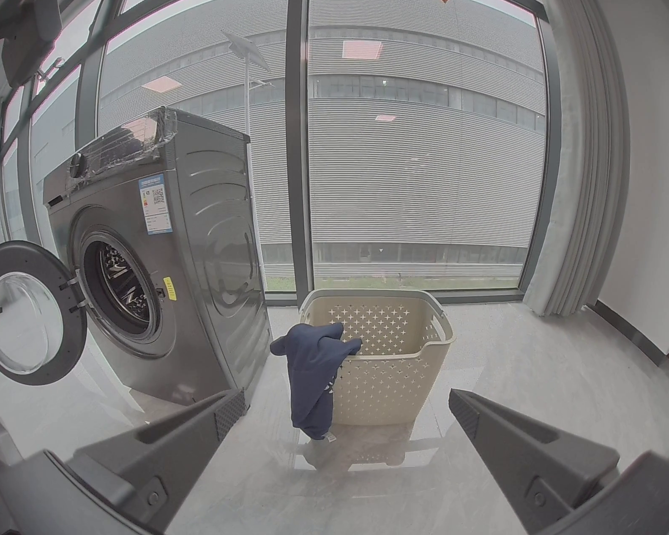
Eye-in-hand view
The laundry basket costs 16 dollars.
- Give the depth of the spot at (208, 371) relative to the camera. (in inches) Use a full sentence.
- In camera coordinates, the spot at (208, 371) has a depth of 19.5 in.
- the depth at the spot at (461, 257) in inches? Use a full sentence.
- The spot at (461, 257) sits 47.6 in from the camera.
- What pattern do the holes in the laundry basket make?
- The basket has rows of small star-shaped or cross-shaped cutouts.
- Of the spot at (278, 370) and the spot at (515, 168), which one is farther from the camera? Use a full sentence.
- Between the spot at (278, 370) and the spot at (515, 168), the one that lies farther from the camera is the spot at (515, 168).
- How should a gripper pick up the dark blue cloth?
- Pinch a fold gently and lift.
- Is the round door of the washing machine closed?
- No, it's open.
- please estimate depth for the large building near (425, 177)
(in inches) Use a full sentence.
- From the lens, the large building near (425, 177) is about 40.9 in away.
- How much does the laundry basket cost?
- 16 dollars
